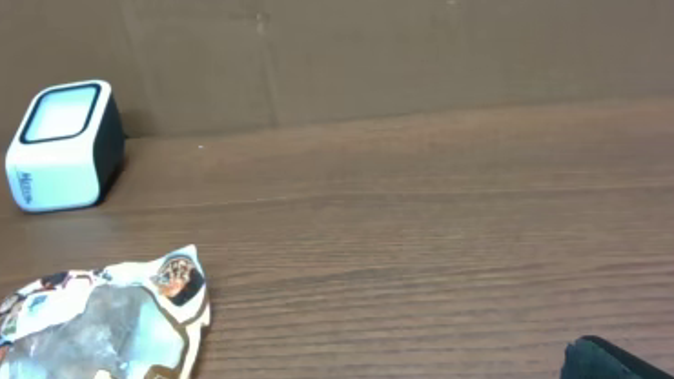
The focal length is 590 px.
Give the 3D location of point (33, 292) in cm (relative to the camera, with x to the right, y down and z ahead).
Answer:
(-20.5, 7.0, 38.6)

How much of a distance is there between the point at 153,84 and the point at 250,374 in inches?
16.08

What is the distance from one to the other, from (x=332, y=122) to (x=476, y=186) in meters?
0.202

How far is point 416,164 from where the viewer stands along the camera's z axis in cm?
52.7

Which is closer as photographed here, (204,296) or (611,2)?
(204,296)

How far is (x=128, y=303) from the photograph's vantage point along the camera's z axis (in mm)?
370

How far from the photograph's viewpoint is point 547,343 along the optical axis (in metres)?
0.336

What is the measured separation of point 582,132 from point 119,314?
1.339ft

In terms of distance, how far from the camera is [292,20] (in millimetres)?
587

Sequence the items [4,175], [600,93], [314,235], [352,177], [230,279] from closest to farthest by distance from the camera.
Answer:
[230,279] < [314,235] < [352,177] < [600,93] < [4,175]

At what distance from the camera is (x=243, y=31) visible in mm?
600

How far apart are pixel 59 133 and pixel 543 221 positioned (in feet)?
1.396

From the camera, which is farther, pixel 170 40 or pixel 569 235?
pixel 170 40

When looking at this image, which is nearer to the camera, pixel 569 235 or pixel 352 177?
pixel 569 235

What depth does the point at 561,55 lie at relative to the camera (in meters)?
0.572

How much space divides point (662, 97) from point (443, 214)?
0.884 ft

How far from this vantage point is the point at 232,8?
0.588 metres

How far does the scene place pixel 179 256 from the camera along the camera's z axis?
413 millimetres

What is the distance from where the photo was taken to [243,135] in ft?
2.091

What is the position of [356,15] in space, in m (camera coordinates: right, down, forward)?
(0.018, -0.172, 0.577)

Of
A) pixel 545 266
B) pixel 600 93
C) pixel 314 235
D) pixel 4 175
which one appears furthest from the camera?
pixel 4 175

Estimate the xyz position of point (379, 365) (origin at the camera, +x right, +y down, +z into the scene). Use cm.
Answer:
(2.2, 9.6, 33.7)

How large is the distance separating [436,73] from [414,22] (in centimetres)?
5.7
